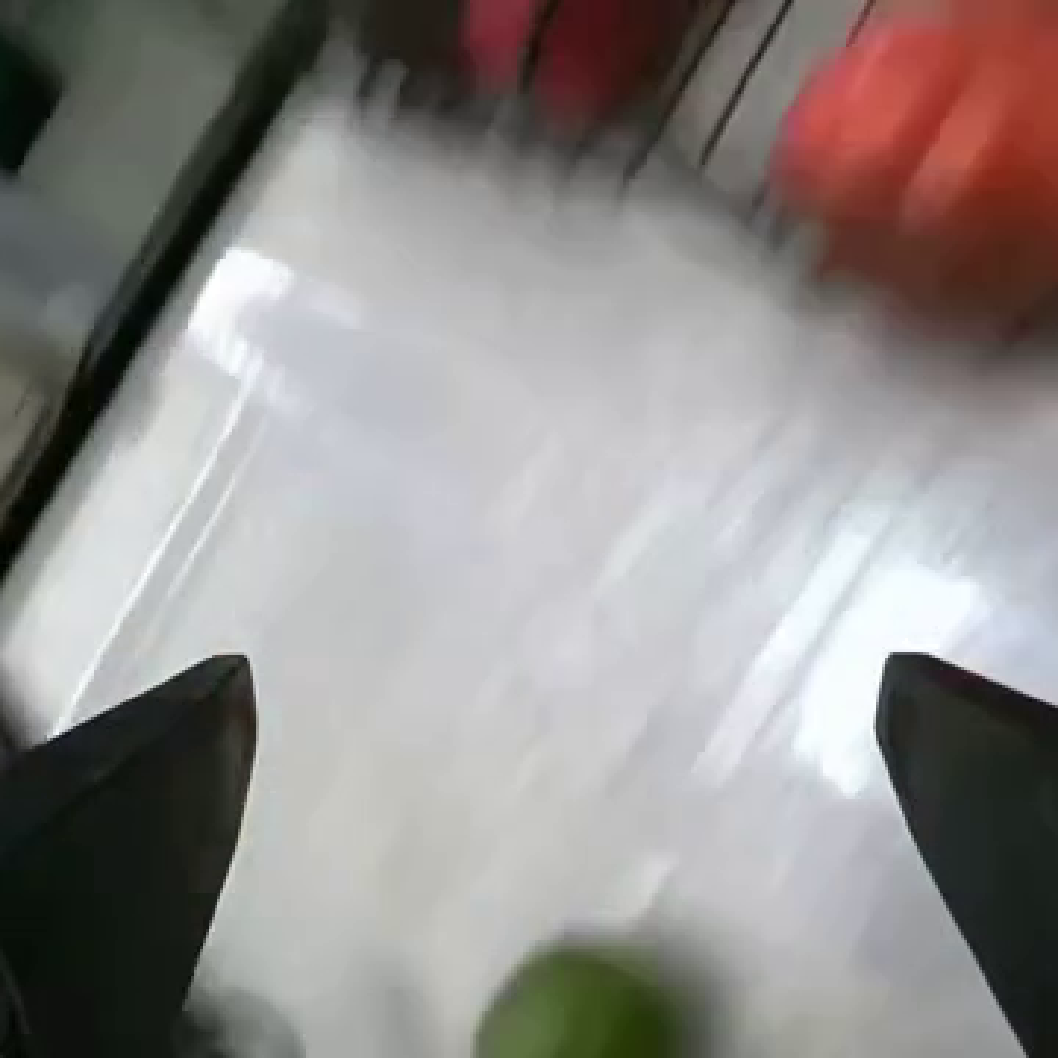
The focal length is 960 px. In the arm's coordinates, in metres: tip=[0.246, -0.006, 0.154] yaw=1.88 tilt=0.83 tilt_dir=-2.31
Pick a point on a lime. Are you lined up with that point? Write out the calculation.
Lime: pixel (577, 1009)
Going straight down, the gripper lands at: (831, 803)
Offset right in the image ≈ -0.055 m
Offset up in the image ≈ -0.047 m
Image right, in the arm's axes = (cos(yaw), sin(yaw)) = (cos(1.88), sin(1.88)) = (-0.304, 0.953)
Image up, in the arm's axes = (-sin(yaw), cos(yaw)) = (-0.953, -0.304)
Move = offset right · image right + offset up · image up = -0.055 · (-0.304, 0.953) + (-0.047) · (-0.953, -0.304) = (0.062, -0.038) m
Goal = tip + move = (0.246, -0.006) + (0.062, -0.038) = (0.308, -0.044) m
Distance to move = √(0.062² + (-0.038)²) = 0.073 m
Lined up (within 0.02 m)? 0.073 ≥ 0.02, so no
